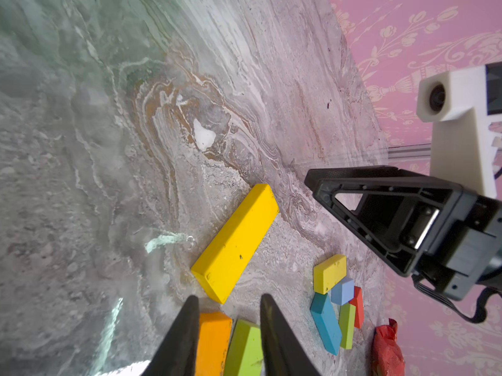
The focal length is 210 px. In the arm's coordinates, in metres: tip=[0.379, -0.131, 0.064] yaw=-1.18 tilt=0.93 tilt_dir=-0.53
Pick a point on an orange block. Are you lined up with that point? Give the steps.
Orange block: at (214, 323)
Going straight down, the gripper lands at: (169, 274)
Error right in the picture ≈ 0.023 m
Error up in the picture ≈ -0.032 m
Picture right, in the arm's axes = (cos(yaw), sin(yaw)) = (cos(-1.18), sin(-1.18)) = (0.381, -0.925)
Picture up, in the arm's axes = (-sin(yaw), cos(yaw)) = (0.925, 0.381)
Move = error right × picture right + error up × picture up = 0.023 × (0.381, -0.925) + (-0.032) × (0.925, 0.381) = (-0.021, -0.033) m
New position = tip + move = (0.379, -0.131) + (-0.021, -0.033) = (0.358, -0.164) m
Length of the move = √((-0.021)² + (-0.033)²) = 0.039 m
Lined up (within 0.02 m)? 0.039 ≥ 0.02, so no
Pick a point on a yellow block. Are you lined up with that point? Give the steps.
Yellow block: at (218, 268)
Going straight down, the gripper lands at: (169, 274)
Error right in the picture ≈ 0.026 m
Error up in the picture ≈ 0.001 m
Picture right, in the arm's axes = (cos(yaw), sin(yaw)) = (cos(-1.18), sin(-1.18)) = (0.381, -0.925)
Picture up, in the arm's axes = (-sin(yaw), cos(yaw)) = (0.925, 0.381)
Move = error right × picture right + error up × picture up = 0.026 × (0.381, -0.925) + 0.001 × (0.925, 0.381) = (0.011, -0.024) m
New position = tip + move = (0.379, -0.131) + (0.011, -0.024) = (0.390, -0.155) m
Length of the move = √(0.011² + (-0.024)²) = 0.026 m
Lined up (within 0.02 m)? 0.026 ≥ 0.02, so no
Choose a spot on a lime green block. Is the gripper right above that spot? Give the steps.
Lime green block: at (348, 310)
Going straight down, the gripper lands at: (169, 274)
Error right in the picture ≈ 0.307 m
Error up in the picture ≈ -0.127 m
Picture right, in the arm's axes = (cos(yaw), sin(yaw)) = (cos(-1.18), sin(-1.18)) = (0.381, -0.925)
Picture up, in the arm's axes = (-sin(yaw), cos(yaw)) = (0.925, 0.381)
Move = error right × picture right + error up × picture up = 0.307 × (0.381, -0.925) + (-0.127) × (0.925, 0.381) = (-0.001, -0.332) m
New position = tip + move = (0.379, -0.131) + (-0.001, -0.332) = (0.378, -0.463) m
Length of the move = √((-0.001)² + (-0.332)²) = 0.332 m
Lined up (within 0.02 m)? 0.332 ≥ 0.02, so no
